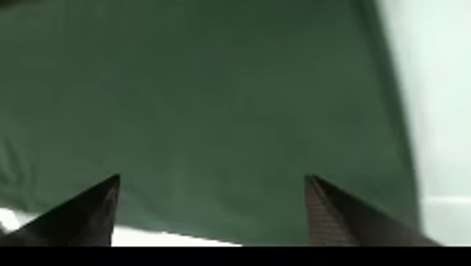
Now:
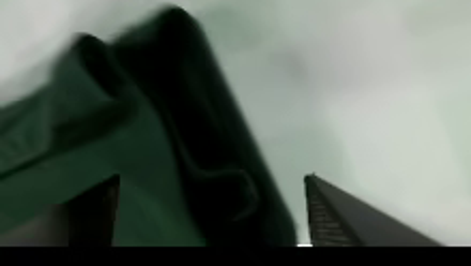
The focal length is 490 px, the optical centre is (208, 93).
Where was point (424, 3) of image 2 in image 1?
out of view
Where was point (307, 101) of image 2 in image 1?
out of view
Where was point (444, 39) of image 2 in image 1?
out of view
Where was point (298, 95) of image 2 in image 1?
out of view
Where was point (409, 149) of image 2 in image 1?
out of view
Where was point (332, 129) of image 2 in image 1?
out of view
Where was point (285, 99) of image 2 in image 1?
out of view
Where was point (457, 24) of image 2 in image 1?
out of view
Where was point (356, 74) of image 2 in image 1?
out of view
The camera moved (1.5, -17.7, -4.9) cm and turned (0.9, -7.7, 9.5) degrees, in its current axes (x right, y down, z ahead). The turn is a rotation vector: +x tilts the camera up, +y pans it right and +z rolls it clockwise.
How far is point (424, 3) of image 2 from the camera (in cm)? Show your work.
Match in image 1: out of view, so can't triangulate
Depth by eye ≈ 15.7 cm
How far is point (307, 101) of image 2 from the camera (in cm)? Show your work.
Match in image 1: out of view, so can't triangulate
Depth by eye ≈ 20.1 cm
